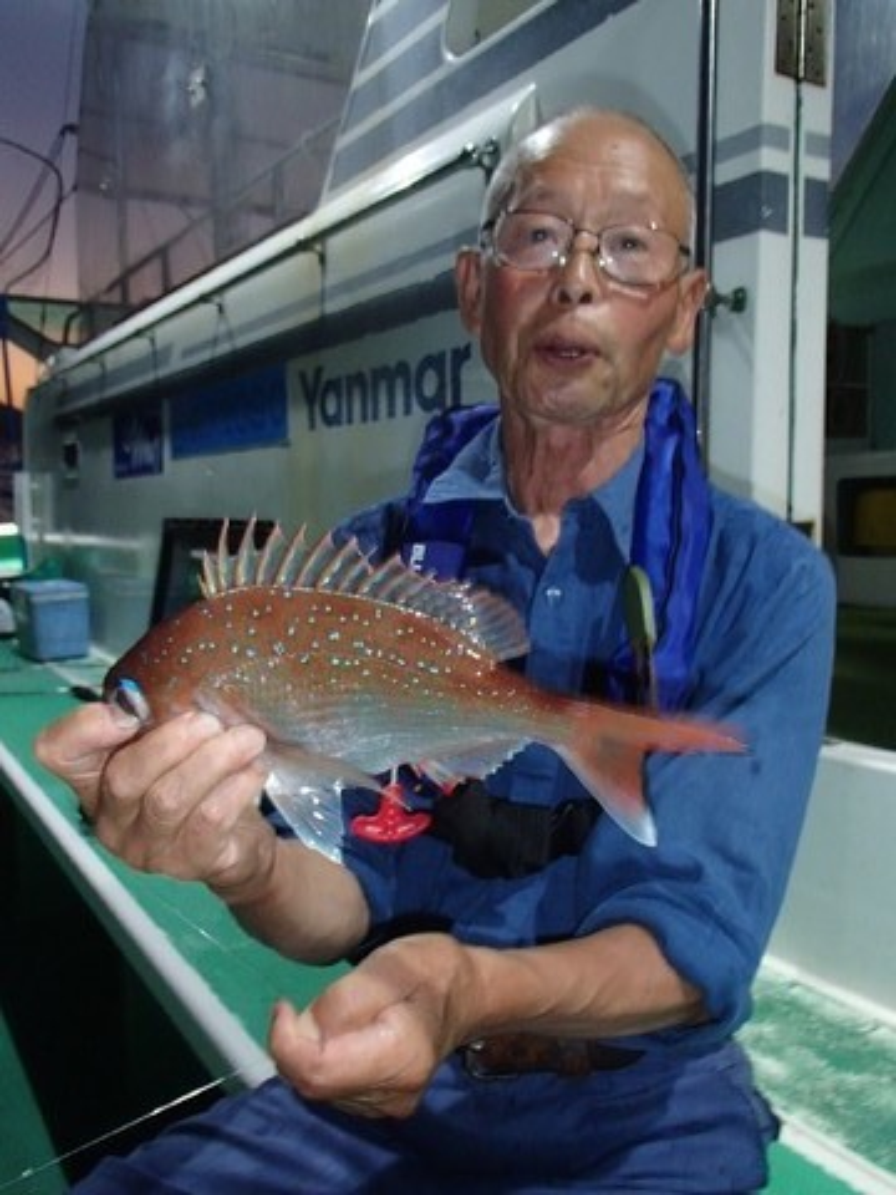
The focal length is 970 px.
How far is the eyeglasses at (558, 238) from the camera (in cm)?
70.2
